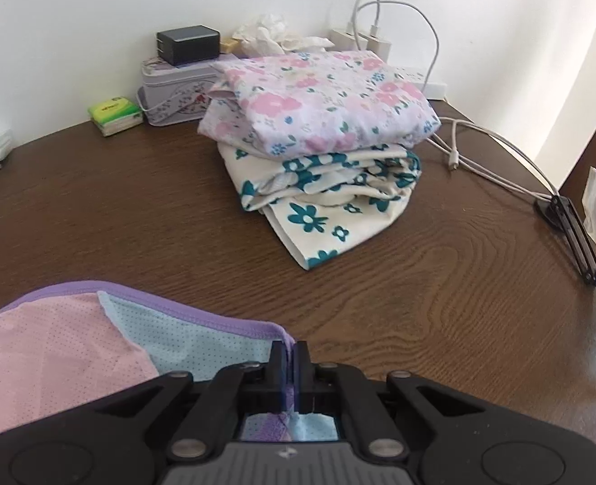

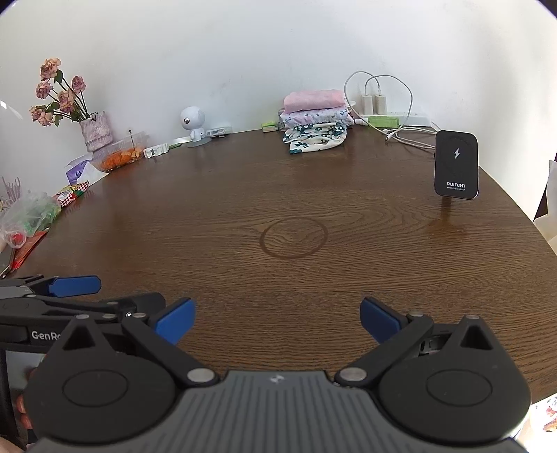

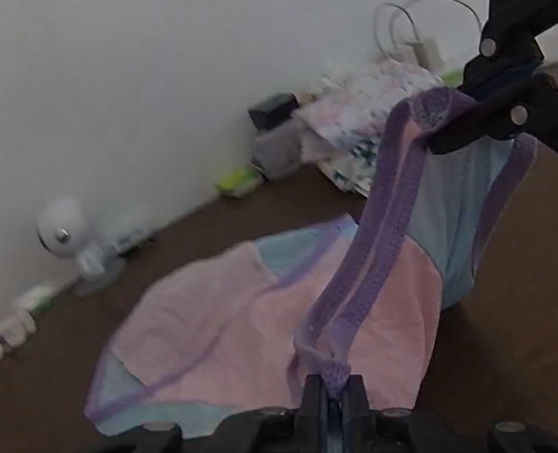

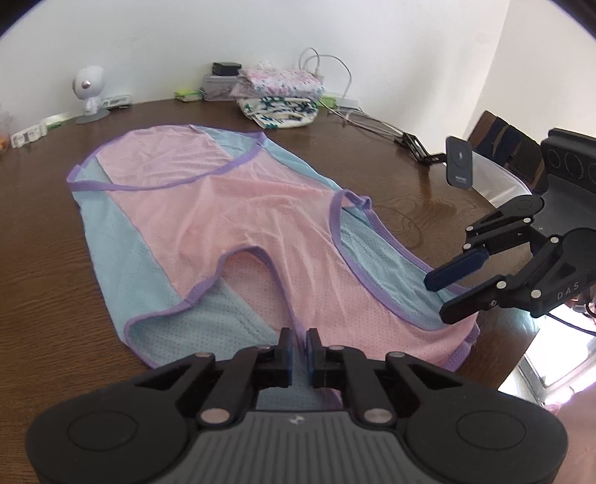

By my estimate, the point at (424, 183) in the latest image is 0.429 m from the camera.
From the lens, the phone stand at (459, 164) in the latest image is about 0.395 m away.
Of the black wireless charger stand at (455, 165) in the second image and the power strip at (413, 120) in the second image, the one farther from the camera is the power strip.
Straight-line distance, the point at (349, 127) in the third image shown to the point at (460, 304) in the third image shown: 0.270 m.
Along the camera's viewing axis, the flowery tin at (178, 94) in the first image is 0.313 m out.
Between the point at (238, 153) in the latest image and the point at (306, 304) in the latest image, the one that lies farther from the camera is the point at (238, 153) in the latest image.
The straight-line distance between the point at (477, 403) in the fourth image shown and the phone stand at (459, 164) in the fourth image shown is 0.465 m.
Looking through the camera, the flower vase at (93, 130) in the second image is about 0.812 m away.
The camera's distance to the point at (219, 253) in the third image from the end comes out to 0.297 m.
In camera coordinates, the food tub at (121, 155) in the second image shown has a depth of 0.815 m.
